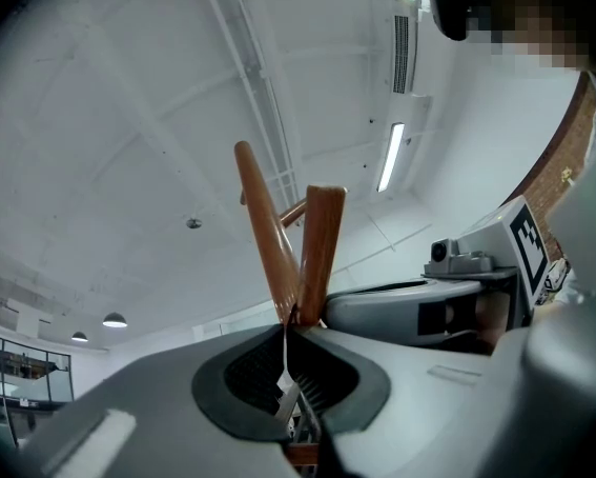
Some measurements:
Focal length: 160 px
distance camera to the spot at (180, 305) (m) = 2.9
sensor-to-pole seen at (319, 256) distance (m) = 0.1
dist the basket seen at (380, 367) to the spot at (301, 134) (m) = Basket not visible
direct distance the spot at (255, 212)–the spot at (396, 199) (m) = 4.2
